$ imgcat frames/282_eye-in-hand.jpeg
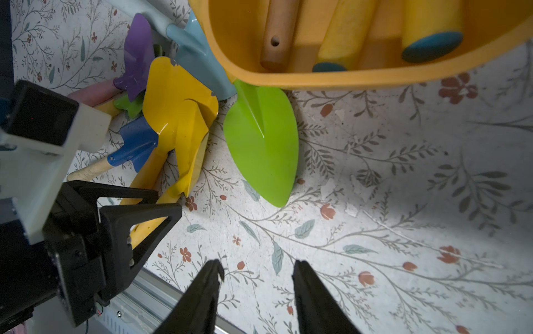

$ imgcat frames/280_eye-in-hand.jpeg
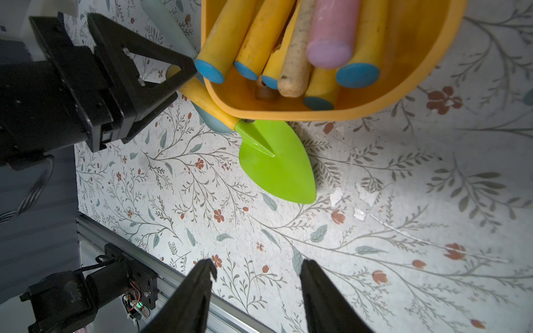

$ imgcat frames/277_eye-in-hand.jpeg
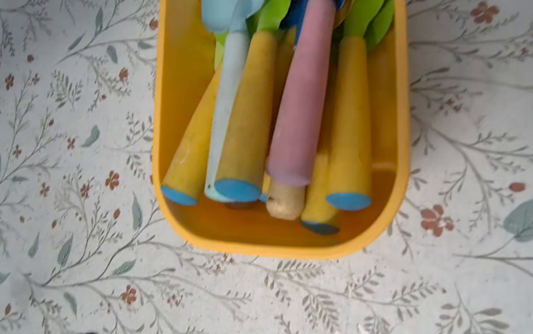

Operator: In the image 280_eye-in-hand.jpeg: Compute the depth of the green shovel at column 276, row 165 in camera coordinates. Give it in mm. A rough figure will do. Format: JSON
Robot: {"answer_mm": 207}
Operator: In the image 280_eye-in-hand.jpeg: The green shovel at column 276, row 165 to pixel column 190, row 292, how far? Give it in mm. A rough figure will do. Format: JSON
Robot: {"answer_mm": 150}
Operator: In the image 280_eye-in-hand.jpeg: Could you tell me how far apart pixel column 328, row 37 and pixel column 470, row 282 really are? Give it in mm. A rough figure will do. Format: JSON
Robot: {"answer_mm": 191}
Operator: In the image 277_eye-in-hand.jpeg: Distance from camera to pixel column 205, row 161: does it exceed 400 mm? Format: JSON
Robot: {"answer": false}
